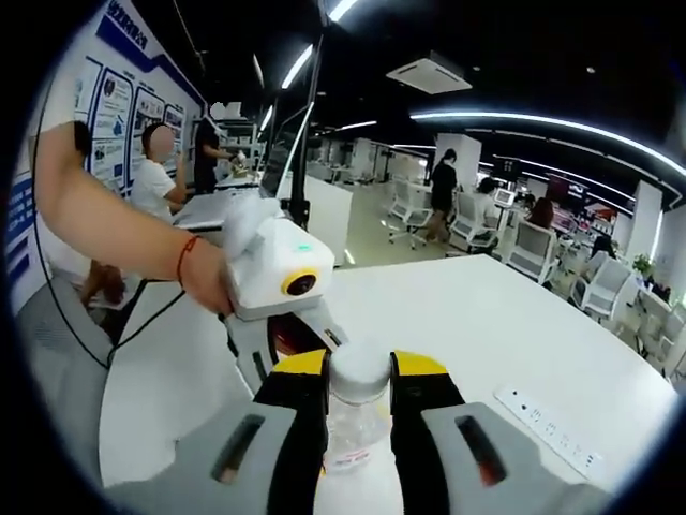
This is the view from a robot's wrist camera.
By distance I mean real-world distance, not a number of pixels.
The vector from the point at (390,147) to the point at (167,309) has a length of 563.4 cm.
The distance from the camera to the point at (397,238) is 340.3 cm.
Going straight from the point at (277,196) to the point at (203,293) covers 28.9 cm.
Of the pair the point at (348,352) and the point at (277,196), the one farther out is the point at (277,196).
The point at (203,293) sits 16.9 cm from the camera.
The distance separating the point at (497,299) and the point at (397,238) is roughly 290.4 cm.
